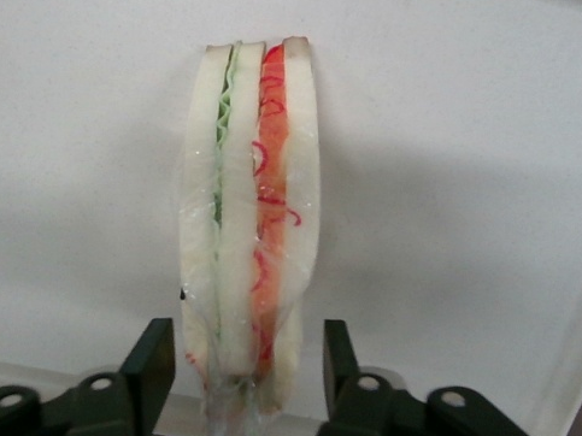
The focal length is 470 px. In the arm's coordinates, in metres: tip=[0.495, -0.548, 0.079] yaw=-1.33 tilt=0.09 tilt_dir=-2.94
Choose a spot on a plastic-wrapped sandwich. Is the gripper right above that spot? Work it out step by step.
Plastic-wrapped sandwich: at (251, 163)
Going straight down, the gripper lands at: (250, 340)
Offset right in the image ≈ 0.001 m
Offset up in the image ≈ 0.058 m
Image right, in the arm's axes = (cos(yaw), sin(yaw)) = (cos(-1.33), sin(-1.33)) = (0.238, -0.971)
Image up, in the arm's axes = (-sin(yaw), cos(yaw)) = (0.971, 0.238)
Move = offset right × image right + offset up × image up = 0.001 × (0.238, -0.971) + 0.058 × (0.971, 0.238) = (0.057, 0.013) m
Target = tip + move = (0.495, -0.548) + (0.057, 0.013) = (0.552, -0.535) m
Length of the move = √(0.057² + 0.013²) = 0.058 m
Lined up (within 0.02 m)? 0.058 ≥ 0.02, so no
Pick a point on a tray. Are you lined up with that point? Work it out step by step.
Tray: at (494, 94)
Going straight down, the gripper lands at: (250, 340)
Offset right in the image ≈ 0.111 m
Offset up in the image ≈ 0.079 m
Image right, in the arm's axes = (cos(yaw), sin(yaw)) = (cos(-1.33), sin(-1.33)) = (0.238, -0.971)
Image up, in the arm's axes = (-sin(yaw), cos(yaw)) = (0.971, 0.238)
Move = offset right × image right + offset up × image up = 0.111 × (0.238, -0.971) + 0.079 × (0.971, 0.238) = (0.103, -0.089) m
Target = tip + move = (0.495, -0.548) + (0.103, -0.089) = (0.598, -0.637) m
Length of the move = √(0.103² + (-0.089)²) = 0.136 m
Lined up (within 0.02 m)? 0.136 ≥ 0.02, so no
